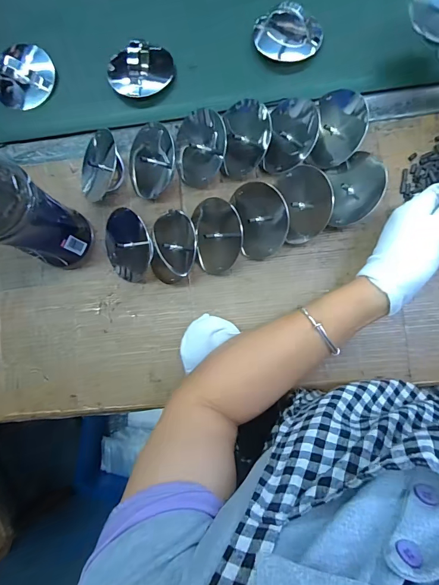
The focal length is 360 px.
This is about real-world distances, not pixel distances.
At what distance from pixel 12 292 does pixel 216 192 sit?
0.279 meters

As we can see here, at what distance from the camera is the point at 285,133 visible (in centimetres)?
41.5

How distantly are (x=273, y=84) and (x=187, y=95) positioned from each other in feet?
0.361

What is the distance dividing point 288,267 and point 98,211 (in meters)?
0.244

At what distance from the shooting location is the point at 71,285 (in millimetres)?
441

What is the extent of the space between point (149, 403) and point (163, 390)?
2.4cm

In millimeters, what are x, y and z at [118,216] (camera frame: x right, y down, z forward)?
(-116, -87, 414)

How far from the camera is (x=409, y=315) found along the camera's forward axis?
412mm

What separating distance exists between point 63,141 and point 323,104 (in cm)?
32.0

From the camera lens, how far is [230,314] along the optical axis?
0.433 m

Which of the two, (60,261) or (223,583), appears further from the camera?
(60,261)

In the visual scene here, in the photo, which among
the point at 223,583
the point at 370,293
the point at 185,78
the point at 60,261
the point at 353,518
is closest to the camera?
the point at 223,583

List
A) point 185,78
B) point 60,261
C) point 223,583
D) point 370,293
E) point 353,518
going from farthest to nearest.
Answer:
point 185,78 > point 60,261 > point 370,293 > point 353,518 > point 223,583

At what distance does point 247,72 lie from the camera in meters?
0.467

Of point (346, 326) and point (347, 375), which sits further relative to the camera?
point (347, 375)

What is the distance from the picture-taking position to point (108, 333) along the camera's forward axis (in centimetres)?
44.0

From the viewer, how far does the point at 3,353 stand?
0.449m

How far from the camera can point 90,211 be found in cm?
45.2

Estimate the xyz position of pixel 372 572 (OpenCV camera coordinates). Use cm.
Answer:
(7.8, 14.2, 18.4)

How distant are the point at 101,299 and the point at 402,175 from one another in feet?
1.279

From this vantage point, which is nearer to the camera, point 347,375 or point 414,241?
point 414,241

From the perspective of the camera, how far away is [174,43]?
18.51 inches

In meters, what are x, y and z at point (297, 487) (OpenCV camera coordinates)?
(0.051, 0.129, 0.238)
